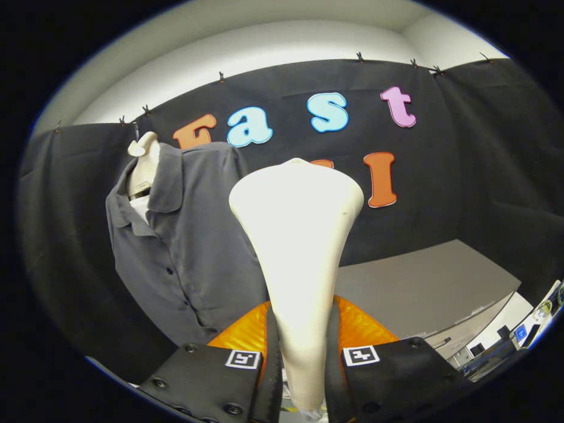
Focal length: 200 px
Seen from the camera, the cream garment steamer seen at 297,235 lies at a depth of 111 mm.
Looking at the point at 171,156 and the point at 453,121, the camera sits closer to the point at 171,156.
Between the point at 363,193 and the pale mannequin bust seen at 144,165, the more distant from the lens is the point at 363,193.
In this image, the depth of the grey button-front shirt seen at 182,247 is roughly 356 mm.
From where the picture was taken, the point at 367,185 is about 975 mm away.
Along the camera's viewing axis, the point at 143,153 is 362 mm out.
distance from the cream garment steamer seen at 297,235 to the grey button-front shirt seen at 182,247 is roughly 329 mm
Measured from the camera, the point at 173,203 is 336 mm away.
